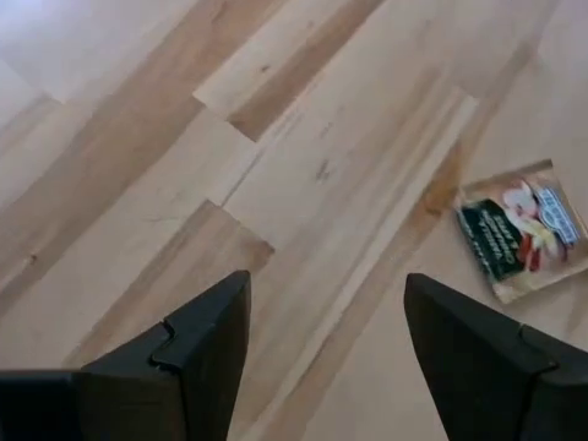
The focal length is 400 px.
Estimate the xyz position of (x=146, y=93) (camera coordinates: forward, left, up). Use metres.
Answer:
(0.210, 0.078, 0.067)

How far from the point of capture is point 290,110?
22.0 centimetres

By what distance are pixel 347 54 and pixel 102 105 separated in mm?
140

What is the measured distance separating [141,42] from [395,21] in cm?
15.3

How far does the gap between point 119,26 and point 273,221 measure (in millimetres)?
139

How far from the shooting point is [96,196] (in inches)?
7.53

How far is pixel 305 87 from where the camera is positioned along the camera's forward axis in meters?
0.23

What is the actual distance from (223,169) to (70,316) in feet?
0.32

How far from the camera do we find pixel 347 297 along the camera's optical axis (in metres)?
0.20

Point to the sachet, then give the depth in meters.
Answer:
(527, 229), 0.216 meters

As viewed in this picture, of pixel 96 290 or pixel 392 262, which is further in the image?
pixel 392 262

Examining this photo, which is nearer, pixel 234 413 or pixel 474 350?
pixel 474 350

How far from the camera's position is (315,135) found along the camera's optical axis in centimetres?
21.8

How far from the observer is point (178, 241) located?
0.19m

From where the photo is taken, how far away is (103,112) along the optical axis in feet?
0.67

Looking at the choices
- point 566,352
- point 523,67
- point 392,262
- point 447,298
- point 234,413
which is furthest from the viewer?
point 523,67

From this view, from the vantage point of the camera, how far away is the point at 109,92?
0.681 ft

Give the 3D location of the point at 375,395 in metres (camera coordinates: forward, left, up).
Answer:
(0.184, -0.038, -0.082)
